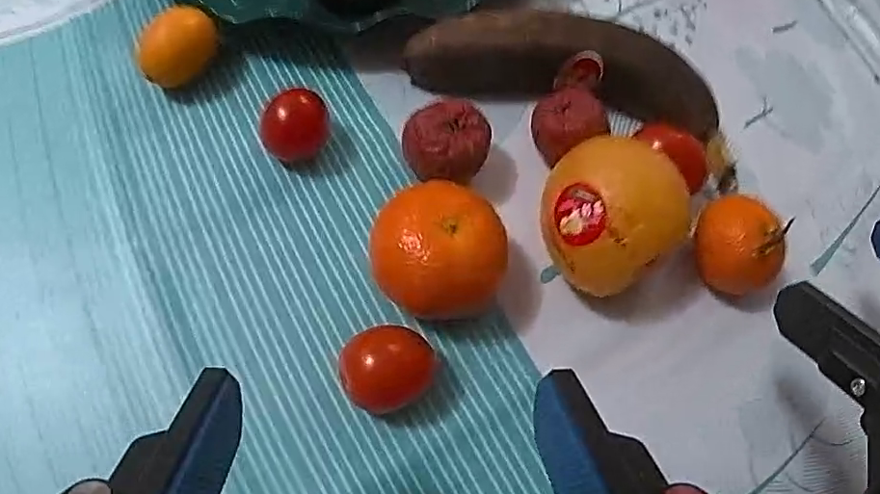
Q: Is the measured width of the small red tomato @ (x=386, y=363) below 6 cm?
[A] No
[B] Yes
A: B
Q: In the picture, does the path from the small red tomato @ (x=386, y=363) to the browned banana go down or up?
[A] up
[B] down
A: A
